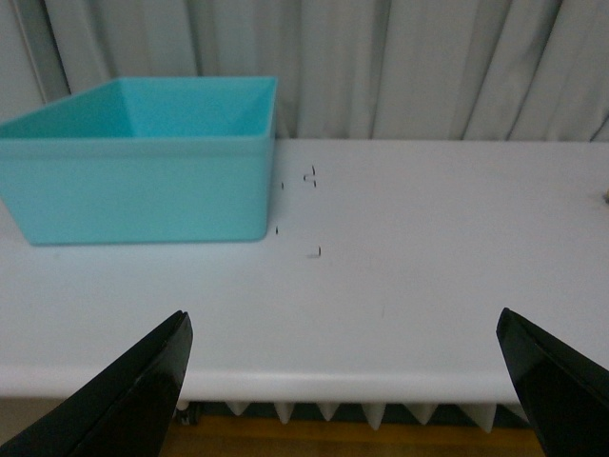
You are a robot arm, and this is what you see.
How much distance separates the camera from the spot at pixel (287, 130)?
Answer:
61.7 centimetres
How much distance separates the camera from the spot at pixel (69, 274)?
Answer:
36.1 centimetres
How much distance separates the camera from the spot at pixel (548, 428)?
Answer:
8.2 centimetres
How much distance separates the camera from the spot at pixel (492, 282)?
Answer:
35.7 centimetres
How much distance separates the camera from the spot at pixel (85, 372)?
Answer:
26.9 centimetres
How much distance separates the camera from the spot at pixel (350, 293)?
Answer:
33.8 centimetres
